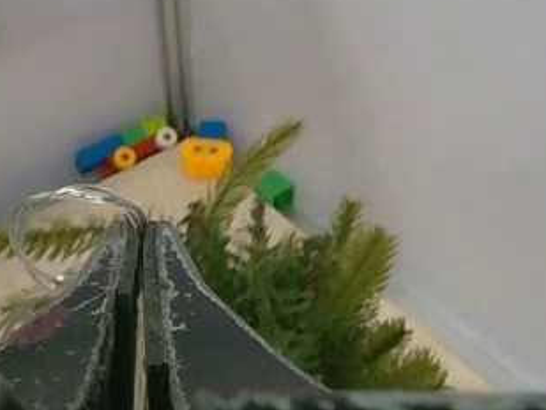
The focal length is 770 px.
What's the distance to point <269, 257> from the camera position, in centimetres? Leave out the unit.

30.8

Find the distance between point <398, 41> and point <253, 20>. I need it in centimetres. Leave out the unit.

20.1

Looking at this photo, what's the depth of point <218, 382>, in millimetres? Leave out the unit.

78

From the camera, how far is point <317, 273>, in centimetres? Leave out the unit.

31.9

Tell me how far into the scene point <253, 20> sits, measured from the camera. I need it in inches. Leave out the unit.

32.5

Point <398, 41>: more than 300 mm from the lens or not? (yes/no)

yes

